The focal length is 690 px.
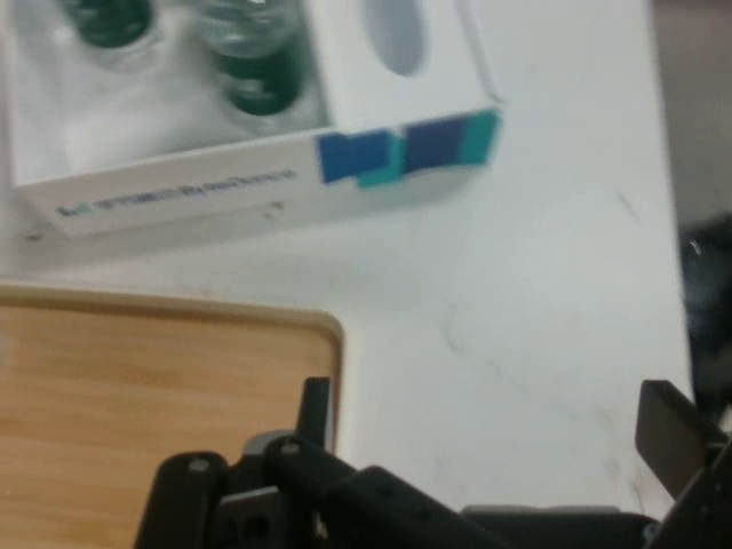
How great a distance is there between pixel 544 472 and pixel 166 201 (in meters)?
0.29

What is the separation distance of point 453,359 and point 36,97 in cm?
32.0

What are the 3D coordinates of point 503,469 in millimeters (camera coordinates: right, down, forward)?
(83, 119, 420)

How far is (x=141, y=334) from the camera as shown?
44.6 centimetres

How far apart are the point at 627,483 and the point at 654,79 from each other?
289mm

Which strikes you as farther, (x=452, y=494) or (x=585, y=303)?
(x=585, y=303)

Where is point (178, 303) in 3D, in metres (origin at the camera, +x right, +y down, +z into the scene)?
(-0.121, 0.019, 0.446)

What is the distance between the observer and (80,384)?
436mm

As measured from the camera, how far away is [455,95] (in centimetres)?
42.5

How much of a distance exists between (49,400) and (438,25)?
1.112 ft

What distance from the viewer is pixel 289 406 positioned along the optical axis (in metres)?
0.43

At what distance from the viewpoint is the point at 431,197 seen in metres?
0.48

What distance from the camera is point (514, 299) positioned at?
1.494 ft

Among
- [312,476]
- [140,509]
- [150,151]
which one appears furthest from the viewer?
[150,151]

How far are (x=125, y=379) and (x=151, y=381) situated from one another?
1.7 cm

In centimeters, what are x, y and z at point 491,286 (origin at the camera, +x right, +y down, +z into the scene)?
(8.3, 0.8, 45.9)

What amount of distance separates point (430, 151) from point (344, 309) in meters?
0.12

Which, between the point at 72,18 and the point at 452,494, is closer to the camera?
the point at 452,494

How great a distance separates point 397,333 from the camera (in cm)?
44.8

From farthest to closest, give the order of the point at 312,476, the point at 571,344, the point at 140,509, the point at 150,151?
1. the point at 150,151
2. the point at 571,344
3. the point at 140,509
4. the point at 312,476

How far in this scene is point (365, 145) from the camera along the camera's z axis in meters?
0.43

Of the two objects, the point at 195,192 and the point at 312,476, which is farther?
the point at 195,192

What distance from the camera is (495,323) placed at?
0.45m
